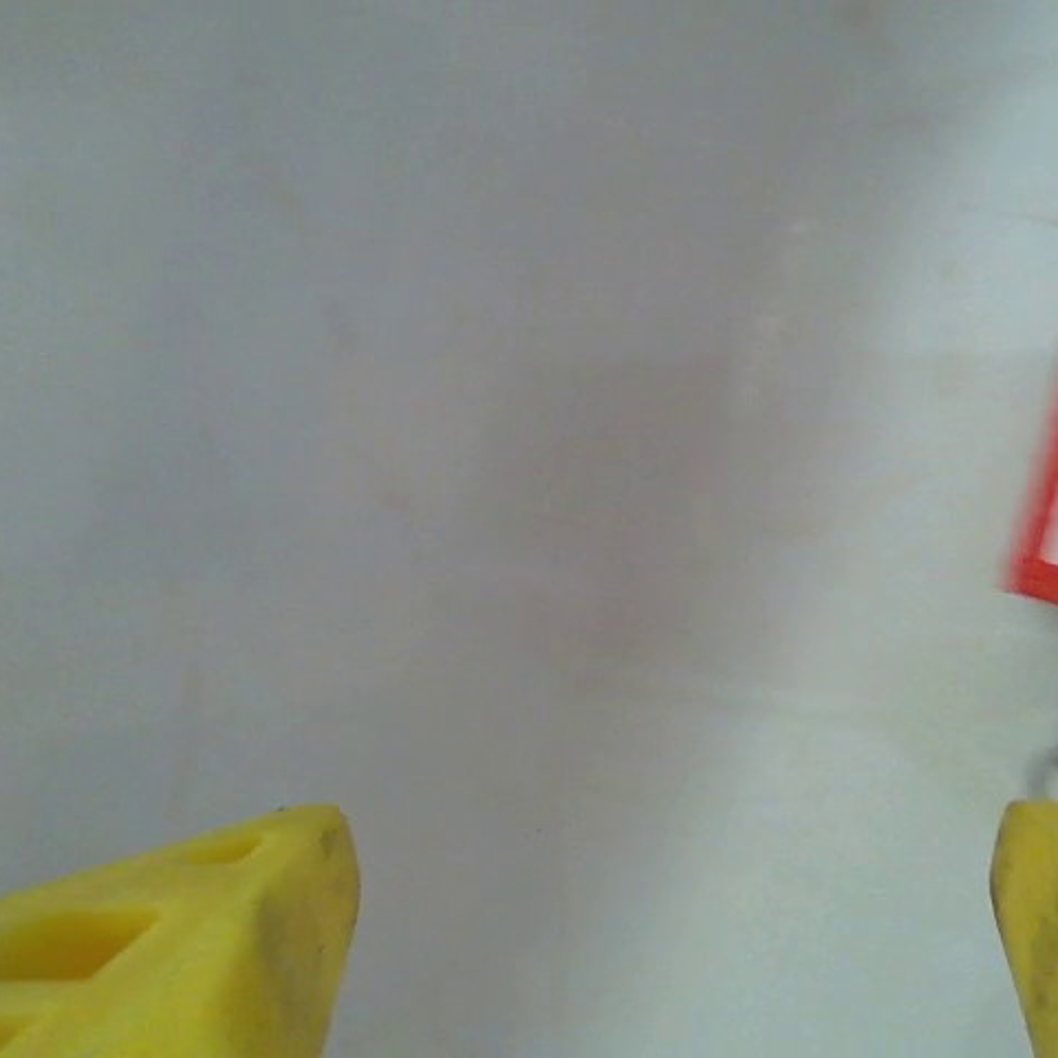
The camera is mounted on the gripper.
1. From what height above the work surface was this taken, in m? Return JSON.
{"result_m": 0.172}
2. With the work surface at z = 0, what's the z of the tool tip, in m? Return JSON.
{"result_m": 0.090}
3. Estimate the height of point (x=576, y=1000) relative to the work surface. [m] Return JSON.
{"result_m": 0.000}
